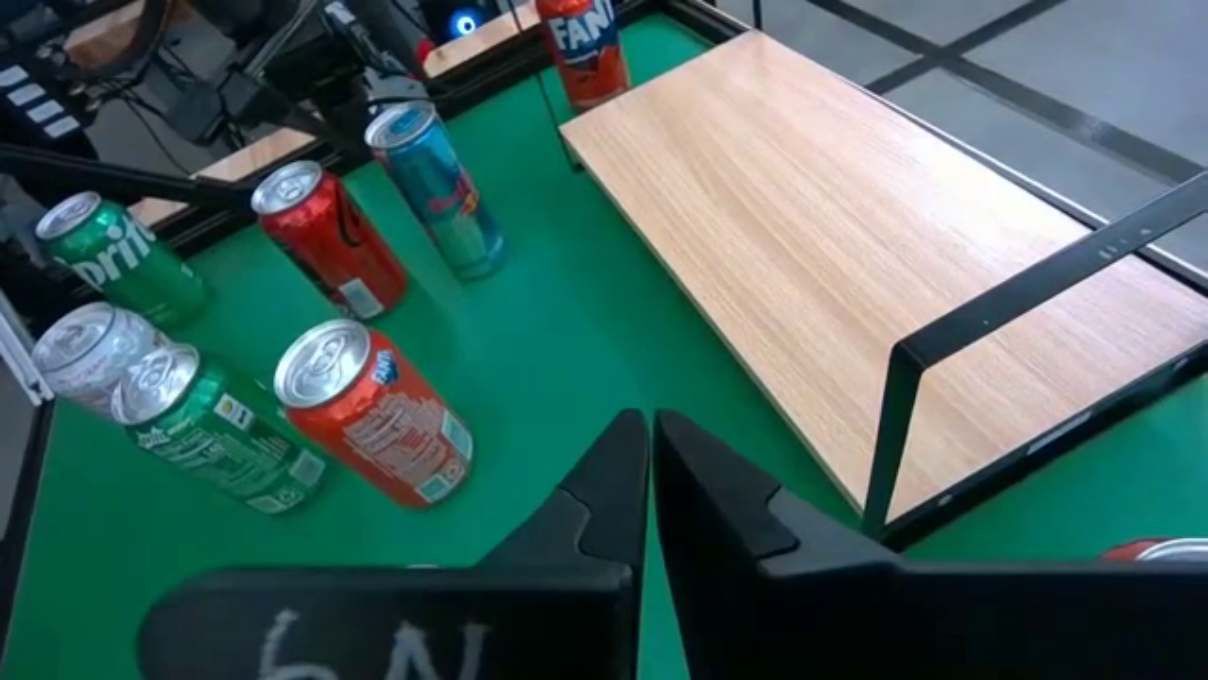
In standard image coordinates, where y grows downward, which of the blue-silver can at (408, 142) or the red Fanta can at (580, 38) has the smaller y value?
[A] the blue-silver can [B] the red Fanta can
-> B
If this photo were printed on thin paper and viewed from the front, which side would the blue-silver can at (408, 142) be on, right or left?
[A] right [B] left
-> B
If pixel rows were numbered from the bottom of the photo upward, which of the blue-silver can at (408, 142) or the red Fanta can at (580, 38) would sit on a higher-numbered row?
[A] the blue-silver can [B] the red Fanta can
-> B
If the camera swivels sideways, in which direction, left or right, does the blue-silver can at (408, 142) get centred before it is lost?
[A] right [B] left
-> B
